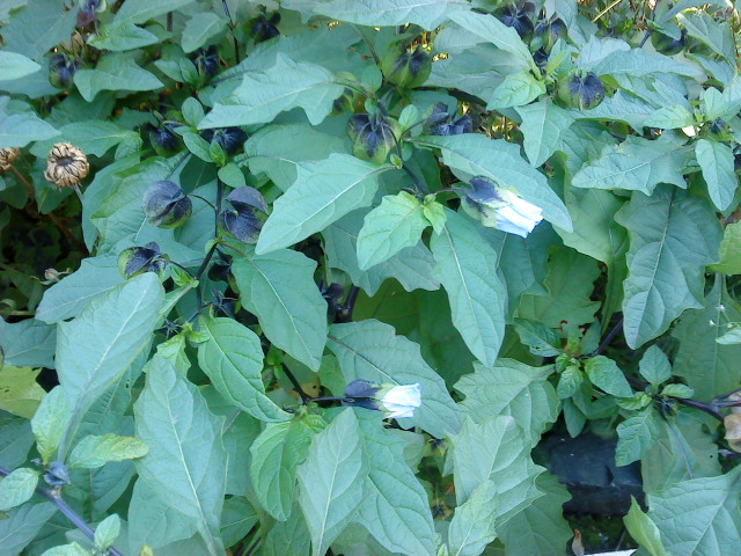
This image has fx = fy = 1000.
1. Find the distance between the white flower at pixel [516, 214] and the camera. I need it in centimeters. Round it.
49
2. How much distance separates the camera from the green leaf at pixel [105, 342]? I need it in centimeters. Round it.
45
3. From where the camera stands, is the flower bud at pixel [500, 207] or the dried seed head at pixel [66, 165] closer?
flower bud
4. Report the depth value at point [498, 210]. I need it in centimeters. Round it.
49
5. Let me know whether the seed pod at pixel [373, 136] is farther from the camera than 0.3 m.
Yes
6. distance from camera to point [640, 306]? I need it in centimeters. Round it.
57
